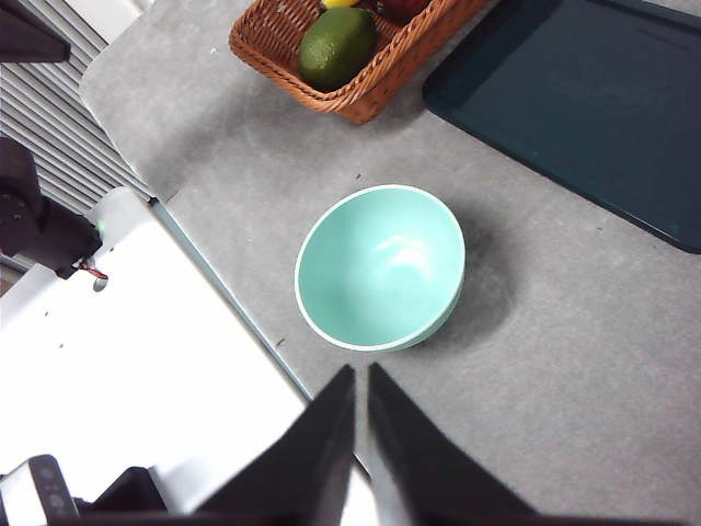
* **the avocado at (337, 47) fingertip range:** 37.1 centimeters
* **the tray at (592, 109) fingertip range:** 33.2 centimeters
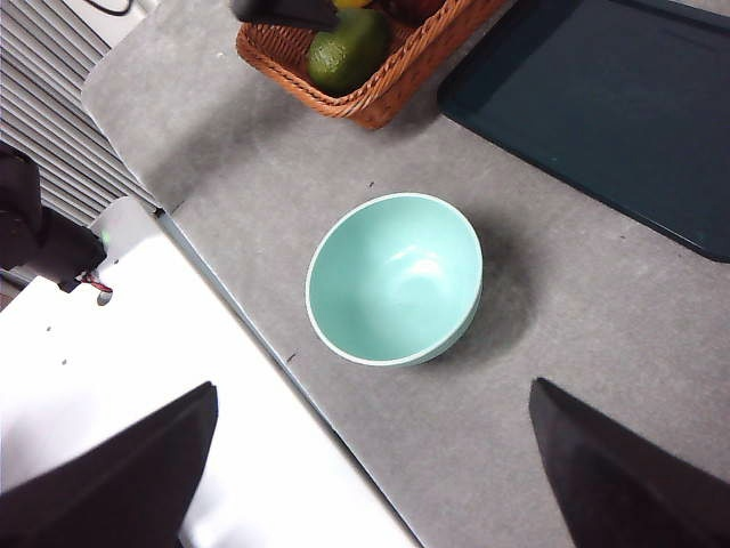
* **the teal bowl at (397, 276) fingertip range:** 25.7 centimeters
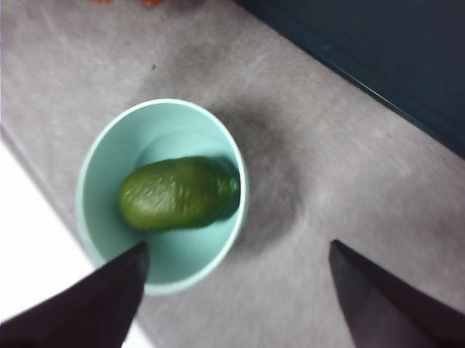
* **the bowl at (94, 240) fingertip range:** 13.1 centimeters
